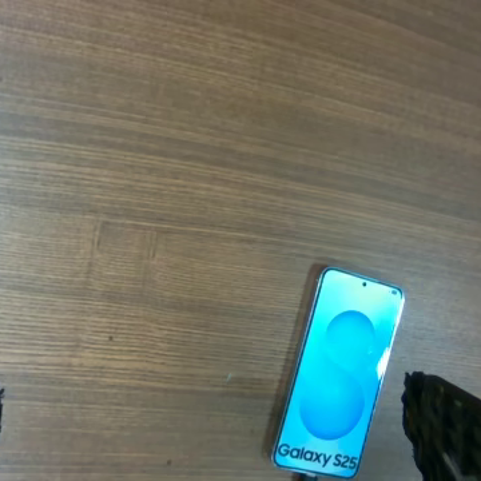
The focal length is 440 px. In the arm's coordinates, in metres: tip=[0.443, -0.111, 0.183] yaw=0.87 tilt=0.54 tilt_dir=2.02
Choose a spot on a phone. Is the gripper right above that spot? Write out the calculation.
Phone: at (353, 319)
Where the gripper would land: (138, 300)
Error right in the picture ≈ 0.155 m
Error up in the picture ≈ -0.016 m
Picture right, in the arm's axes = (cos(yaw), sin(yaw)) = (cos(0.87), sin(0.87)) = (0.645, 0.764)
Picture up, in the arm's axes = (-sin(yaw), cos(yaw)) = (-0.764, 0.645)
Move = error right × picture right + error up × picture up = 0.155 × (0.645, 0.764) + (-0.016) × (-0.764, 0.645) = (0.112, 0.108) m
Target = tip + move = (0.443, -0.111) + (0.112, 0.108) = (0.555, -0.003) m
Length of the move = √(0.112² + 0.108²) = 0.156 m
Lined up (within 0.02 m)? 0.156 ≥ 0.02, so no
